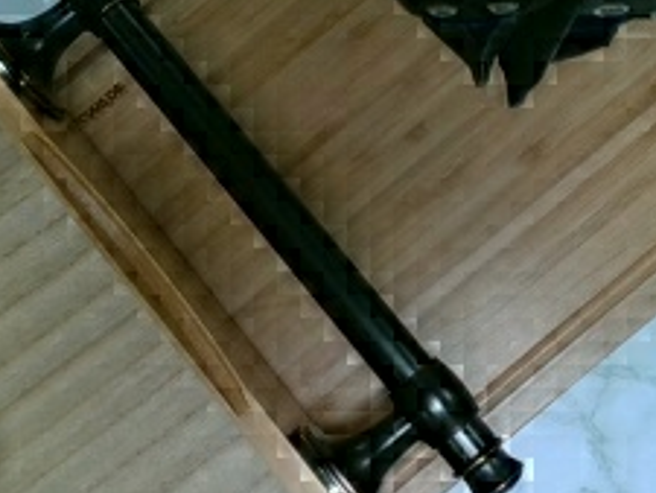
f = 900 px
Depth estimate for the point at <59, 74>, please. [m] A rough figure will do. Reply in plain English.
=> Looks like 0.45 metres.
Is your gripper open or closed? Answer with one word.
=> Closed
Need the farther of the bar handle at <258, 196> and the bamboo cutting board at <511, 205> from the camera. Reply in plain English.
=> Probably the bamboo cutting board.
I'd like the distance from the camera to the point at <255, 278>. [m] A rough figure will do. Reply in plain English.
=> 0.44 metres from the camera.
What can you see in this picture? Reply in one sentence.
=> A black bar with mounts at its ends runs diagonally over a wooden surface with a raised edge, with my dark gripper tips at the top right and a pale marbled surface at the lower right.
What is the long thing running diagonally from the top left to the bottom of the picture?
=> A black bar handle
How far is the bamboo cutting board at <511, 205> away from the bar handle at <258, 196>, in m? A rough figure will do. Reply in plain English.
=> Just about 0.13 metres.
